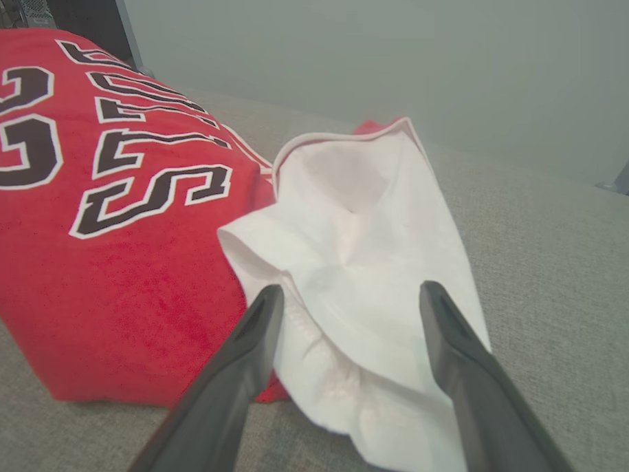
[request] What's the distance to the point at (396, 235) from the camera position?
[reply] 0.138 m.
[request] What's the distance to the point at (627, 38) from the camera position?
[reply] 0.379 m.
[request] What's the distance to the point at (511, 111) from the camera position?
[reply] 0.492 m.
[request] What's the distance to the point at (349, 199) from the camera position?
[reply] 0.152 m.
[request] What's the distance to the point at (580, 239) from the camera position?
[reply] 0.212 m.
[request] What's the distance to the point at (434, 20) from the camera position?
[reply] 0.463 m.
